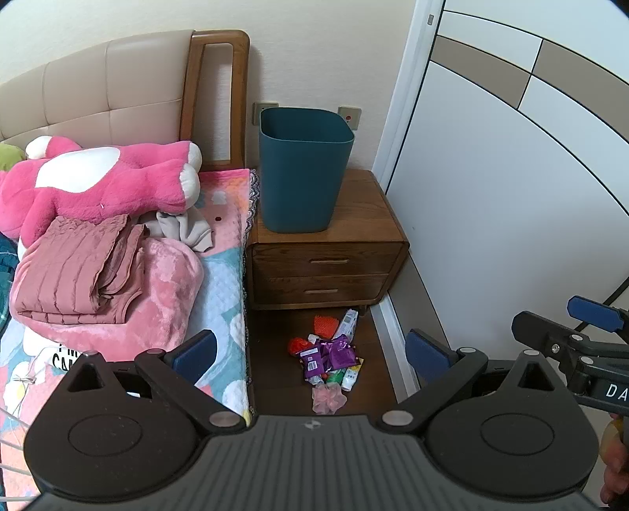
Looking through the camera, the nightstand located at [370, 220] is about 94.2 cm away.
Between the pink plush toy located at [102, 181] and the red wrapper located at [298, 346], the one that lies farther from the camera is the red wrapper.
The camera is separated from the white wardrobe door located at [491, 197] by 63.3 cm.
Of the white packet located at [347, 322] and the bed located at [220, 275], nearest the camera position is the bed.
